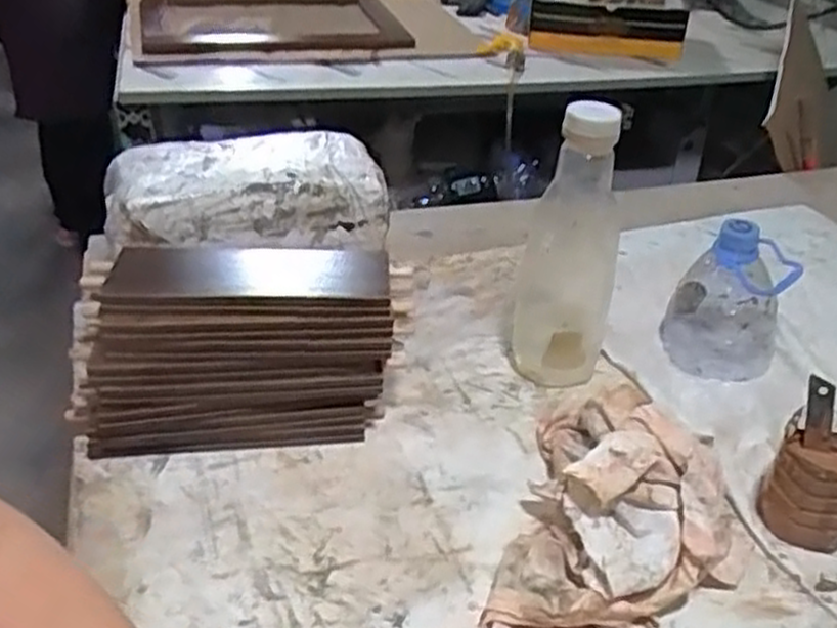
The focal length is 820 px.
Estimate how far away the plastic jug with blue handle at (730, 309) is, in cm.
71.3
